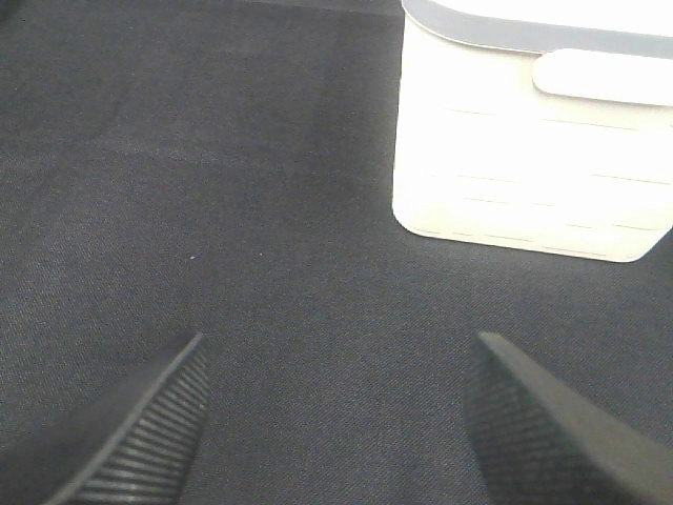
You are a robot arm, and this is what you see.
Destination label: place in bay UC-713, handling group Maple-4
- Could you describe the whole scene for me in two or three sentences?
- A pale, bin-like object with rounded corners and a grey band near its top sits at the upper right on dark, woven-looking fabric. Two dark fingers reach in from the bottom corners of the view. The rest of the fabric is mostly bare, apart from faint creases and a few tiny light specks.
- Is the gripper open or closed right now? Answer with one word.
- Open
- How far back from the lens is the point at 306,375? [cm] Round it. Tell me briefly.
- The distance from the camera to the point at 306,375 is 34 centimetres.
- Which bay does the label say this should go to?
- Bay UC-713
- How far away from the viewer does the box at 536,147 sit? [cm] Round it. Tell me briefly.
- The range from the camera to the box at 536,147 is 31 centimetres.
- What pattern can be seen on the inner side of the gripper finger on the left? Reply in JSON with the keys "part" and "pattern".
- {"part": "left gripper finger", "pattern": "parallel ridges"}
